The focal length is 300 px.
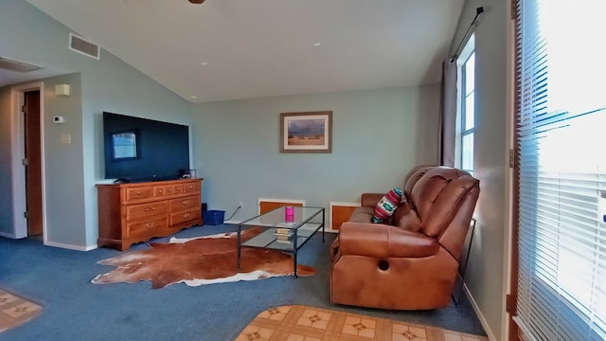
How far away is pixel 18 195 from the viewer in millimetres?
4117

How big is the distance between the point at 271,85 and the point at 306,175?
57.2 inches

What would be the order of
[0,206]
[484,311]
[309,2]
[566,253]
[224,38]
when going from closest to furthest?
[566,253] < [484,311] < [309,2] < [224,38] < [0,206]

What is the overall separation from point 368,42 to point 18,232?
17.0ft

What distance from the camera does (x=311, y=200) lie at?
4.68 meters

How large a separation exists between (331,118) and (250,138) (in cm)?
140

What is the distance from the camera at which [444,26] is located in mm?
2871

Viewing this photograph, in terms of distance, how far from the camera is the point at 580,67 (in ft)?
3.41

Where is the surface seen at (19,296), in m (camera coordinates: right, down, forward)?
(-2.23, 1.00, 2.38)

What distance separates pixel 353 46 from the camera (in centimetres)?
333

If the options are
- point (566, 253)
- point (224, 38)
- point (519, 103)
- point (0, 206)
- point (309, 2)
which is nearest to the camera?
point (566, 253)

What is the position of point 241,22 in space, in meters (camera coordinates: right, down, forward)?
(-0.61, -1.49, 3.04)

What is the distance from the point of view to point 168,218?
419 cm

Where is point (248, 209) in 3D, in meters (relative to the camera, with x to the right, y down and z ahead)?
(-0.91, 0.66, 5.05)

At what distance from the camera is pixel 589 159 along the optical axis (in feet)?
3.27

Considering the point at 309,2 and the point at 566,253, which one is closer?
the point at 566,253

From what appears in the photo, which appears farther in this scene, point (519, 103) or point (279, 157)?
point (279, 157)

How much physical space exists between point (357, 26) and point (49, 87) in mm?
3720

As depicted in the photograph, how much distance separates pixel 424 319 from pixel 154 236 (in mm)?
3398

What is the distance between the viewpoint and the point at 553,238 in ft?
3.95

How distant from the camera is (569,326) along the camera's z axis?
1.06m

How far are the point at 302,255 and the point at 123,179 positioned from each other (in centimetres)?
247

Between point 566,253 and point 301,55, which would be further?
point 301,55
